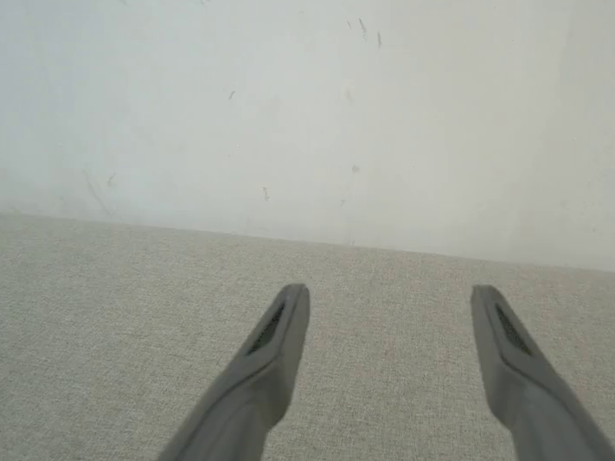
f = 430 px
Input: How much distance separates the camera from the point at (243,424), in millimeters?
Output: Looks like 75 millimeters.
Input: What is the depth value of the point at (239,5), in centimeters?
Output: Approximately 49.7 centimeters.
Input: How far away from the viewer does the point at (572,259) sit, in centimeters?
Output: Approximately 52.4 centimeters.
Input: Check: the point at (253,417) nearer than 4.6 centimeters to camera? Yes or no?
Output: No
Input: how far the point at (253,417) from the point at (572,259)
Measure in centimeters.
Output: Around 57.5 centimeters, point to point.
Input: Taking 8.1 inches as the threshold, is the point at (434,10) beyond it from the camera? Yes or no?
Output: Yes
